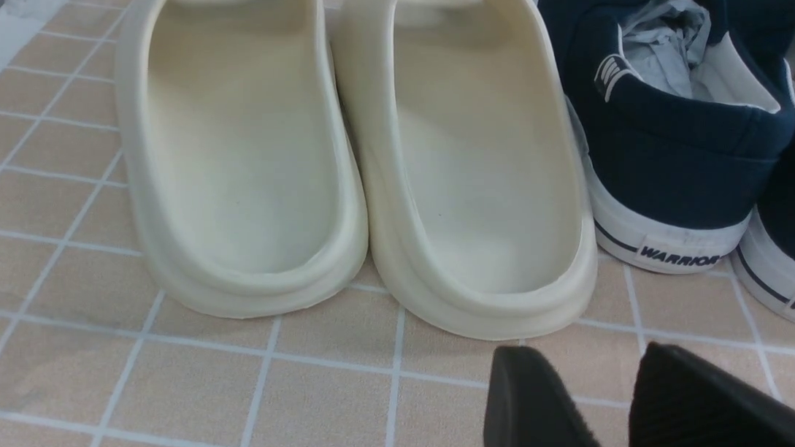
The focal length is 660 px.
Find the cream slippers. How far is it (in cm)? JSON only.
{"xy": [355, 144], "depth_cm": 32.6}
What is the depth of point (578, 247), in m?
0.30
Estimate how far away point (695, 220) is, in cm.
30.4
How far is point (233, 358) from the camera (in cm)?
26.7
